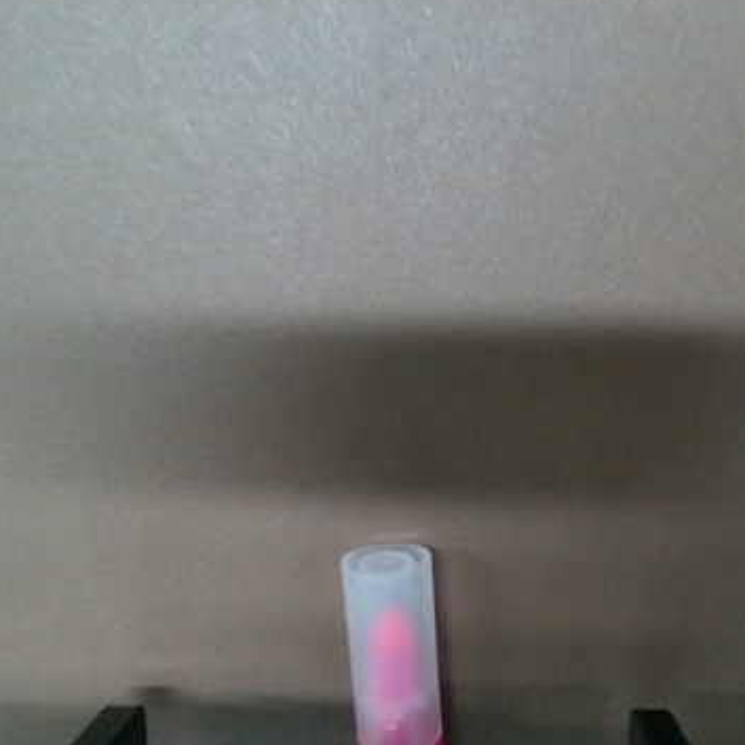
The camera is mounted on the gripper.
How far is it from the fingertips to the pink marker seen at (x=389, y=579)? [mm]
44
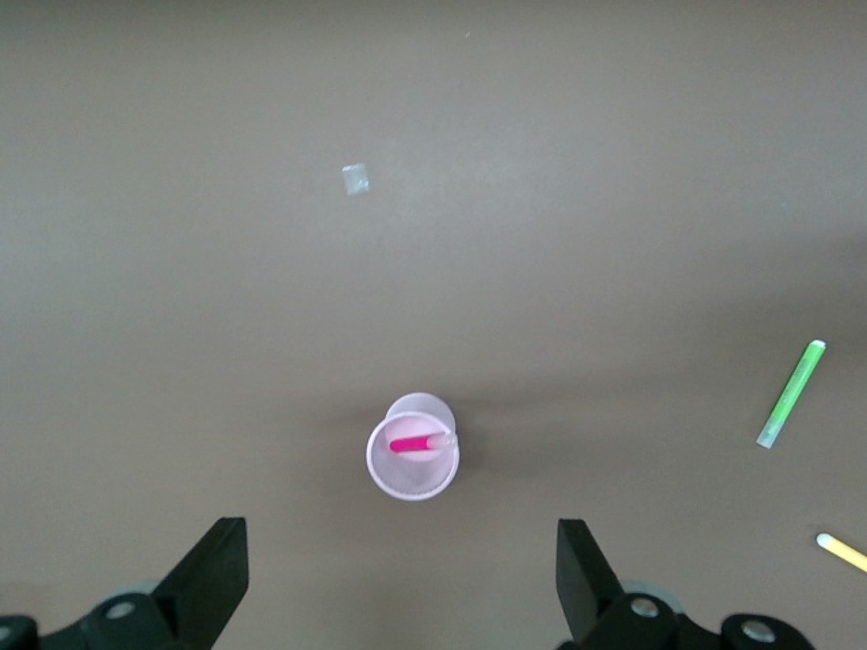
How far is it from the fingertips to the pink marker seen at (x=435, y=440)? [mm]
353
